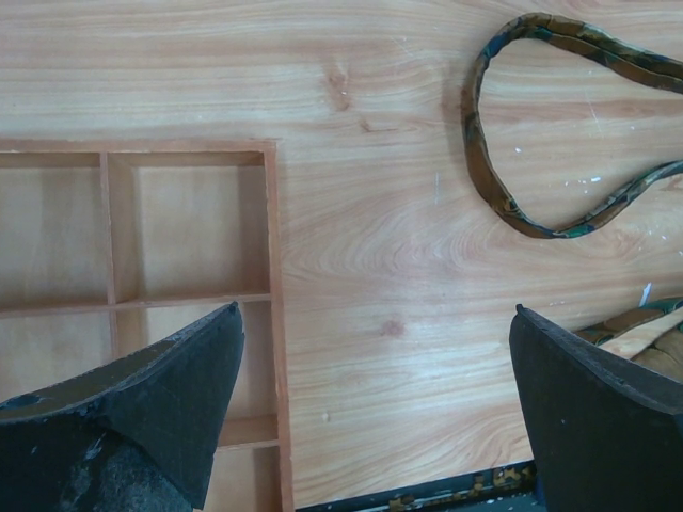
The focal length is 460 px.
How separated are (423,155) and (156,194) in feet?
0.587

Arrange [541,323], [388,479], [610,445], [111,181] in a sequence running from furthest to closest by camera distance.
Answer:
1. [388,479]
2. [111,181]
3. [541,323]
4. [610,445]

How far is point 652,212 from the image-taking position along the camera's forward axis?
0.353 meters

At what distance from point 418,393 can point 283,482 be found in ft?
0.355

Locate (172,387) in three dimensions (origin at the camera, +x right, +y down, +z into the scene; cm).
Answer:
(-3.5, 2.8, 10.0)

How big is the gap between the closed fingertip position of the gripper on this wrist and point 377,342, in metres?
0.179

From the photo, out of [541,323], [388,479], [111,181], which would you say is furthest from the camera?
[388,479]

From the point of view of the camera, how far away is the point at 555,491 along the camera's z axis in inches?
4.20

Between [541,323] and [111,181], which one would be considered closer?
[541,323]

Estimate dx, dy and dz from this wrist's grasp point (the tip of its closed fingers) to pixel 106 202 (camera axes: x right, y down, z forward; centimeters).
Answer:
(-13.6, -4.8, 10.7)

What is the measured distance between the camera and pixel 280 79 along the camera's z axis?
12.24 inches

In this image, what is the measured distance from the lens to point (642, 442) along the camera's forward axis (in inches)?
2.79

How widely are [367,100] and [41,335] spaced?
0.833 feet

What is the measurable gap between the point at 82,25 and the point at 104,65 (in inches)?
1.04

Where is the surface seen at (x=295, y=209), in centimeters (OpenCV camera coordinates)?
(-3.0, -3.1, 31.3)

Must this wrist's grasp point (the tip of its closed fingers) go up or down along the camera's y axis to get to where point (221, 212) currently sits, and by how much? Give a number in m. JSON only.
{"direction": "up", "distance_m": 0.047}

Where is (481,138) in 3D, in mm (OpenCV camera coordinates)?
(99, -83, 317)

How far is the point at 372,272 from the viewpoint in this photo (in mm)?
321

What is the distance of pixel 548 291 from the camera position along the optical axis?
0.340 metres

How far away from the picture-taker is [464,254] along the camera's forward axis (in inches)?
13.02

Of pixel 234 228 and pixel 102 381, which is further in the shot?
pixel 234 228

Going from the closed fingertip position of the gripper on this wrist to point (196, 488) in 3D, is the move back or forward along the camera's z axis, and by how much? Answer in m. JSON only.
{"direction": "back", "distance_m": 0.035}

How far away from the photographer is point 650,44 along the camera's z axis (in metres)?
0.350

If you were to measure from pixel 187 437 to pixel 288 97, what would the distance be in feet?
0.827

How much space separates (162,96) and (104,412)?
0.268m

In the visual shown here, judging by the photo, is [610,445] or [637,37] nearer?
[610,445]

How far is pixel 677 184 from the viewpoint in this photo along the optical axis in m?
0.356
